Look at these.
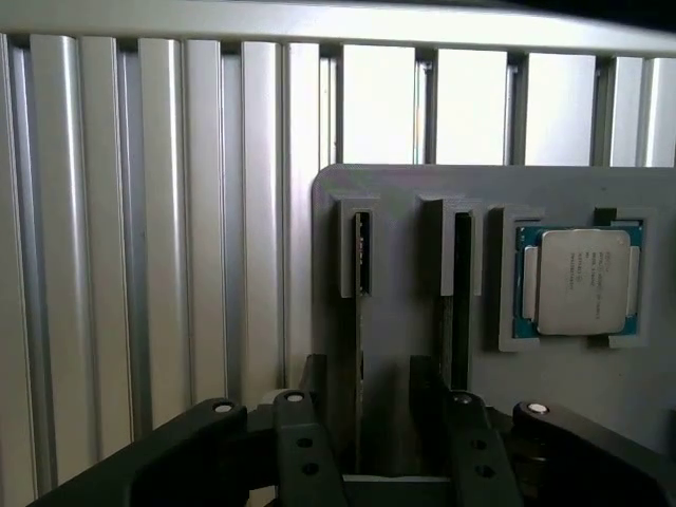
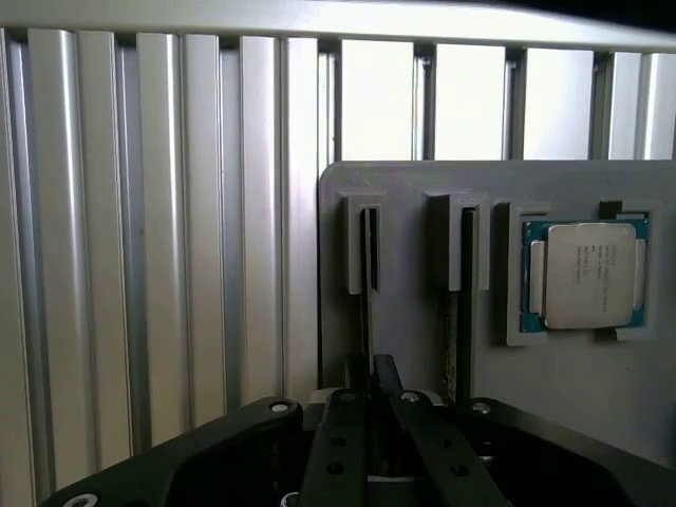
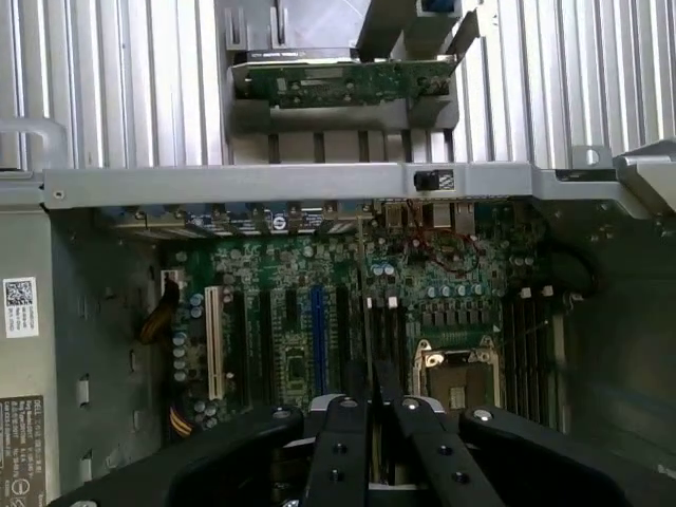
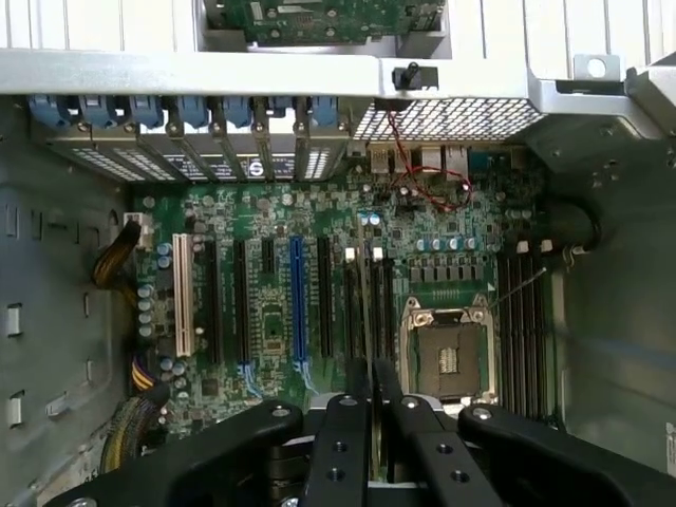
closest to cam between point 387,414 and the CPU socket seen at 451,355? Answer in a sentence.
Comparing how far point 387,414 and the CPU socket seen at 451,355 are from the camera, the nearer is point 387,414.
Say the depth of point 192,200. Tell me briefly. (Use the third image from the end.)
Measured from the camera, point 192,200 is 170 mm away.
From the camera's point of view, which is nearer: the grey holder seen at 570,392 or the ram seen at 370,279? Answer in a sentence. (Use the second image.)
Between the grey holder seen at 570,392 and the ram seen at 370,279, the lens is nearest to the ram.
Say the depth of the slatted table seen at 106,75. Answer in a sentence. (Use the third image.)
The photo places the slatted table seen at 106,75 at a depth of 343 mm.
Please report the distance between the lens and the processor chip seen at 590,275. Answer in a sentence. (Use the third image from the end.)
The range from the camera to the processor chip seen at 590,275 is 162 mm.
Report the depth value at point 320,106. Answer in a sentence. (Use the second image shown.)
Relative to the camera, point 320,106 sits at a depth of 172 mm.
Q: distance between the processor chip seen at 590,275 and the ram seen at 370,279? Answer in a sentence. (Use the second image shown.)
A string stretched from the processor chip seen at 590,275 to the ram seen at 370,279 would measure 90 mm.
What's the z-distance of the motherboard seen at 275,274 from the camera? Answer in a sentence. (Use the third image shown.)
The range from the camera to the motherboard seen at 275,274 is 340 mm.
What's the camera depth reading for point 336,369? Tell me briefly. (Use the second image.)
Point 336,369 lies at roughly 174 mm from the camera.
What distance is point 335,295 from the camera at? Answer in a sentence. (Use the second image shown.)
The estimated depth of point 335,295 from the camera is 172 mm.
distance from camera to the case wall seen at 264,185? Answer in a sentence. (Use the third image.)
The distance from the camera to the case wall seen at 264,185 comes out to 189 mm.
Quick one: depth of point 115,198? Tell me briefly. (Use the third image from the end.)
Measured from the camera, point 115,198 is 167 mm away.
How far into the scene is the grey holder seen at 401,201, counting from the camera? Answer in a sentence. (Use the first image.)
The distance between the lens and the grey holder seen at 401,201 is 170 mm.
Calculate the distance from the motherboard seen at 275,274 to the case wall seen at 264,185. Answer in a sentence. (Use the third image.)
The direct distance between the motherboard seen at 275,274 and the case wall seen at 264,185 works out to 159 mm.
